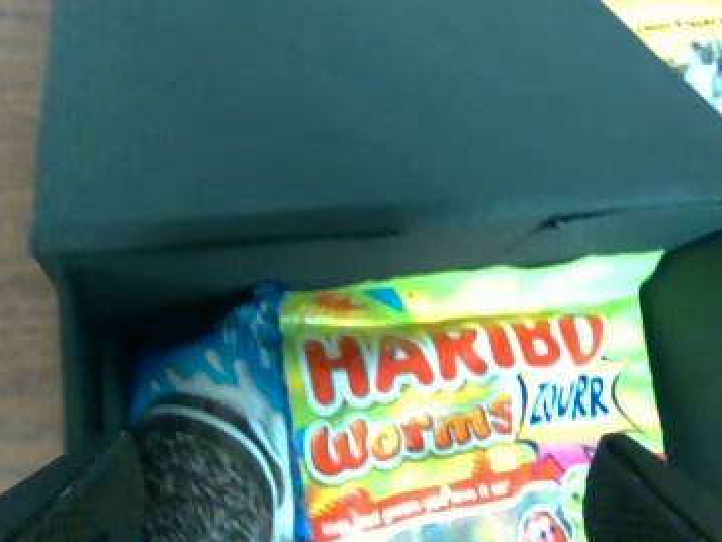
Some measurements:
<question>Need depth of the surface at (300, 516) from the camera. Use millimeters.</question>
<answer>It's roughly 175 millimeters from the lens.</answer>
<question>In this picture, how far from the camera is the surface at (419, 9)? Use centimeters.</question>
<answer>The depth is 22.1 centimeters.</answer>
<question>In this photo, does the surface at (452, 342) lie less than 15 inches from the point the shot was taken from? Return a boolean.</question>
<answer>True</answer>
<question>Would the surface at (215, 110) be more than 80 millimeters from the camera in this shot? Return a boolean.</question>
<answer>True</answer>
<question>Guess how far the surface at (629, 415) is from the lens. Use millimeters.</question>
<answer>Its depth is about 223 millimeters.</answer>
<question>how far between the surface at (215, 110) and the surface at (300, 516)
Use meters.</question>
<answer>approx 0.107 meters</answer>
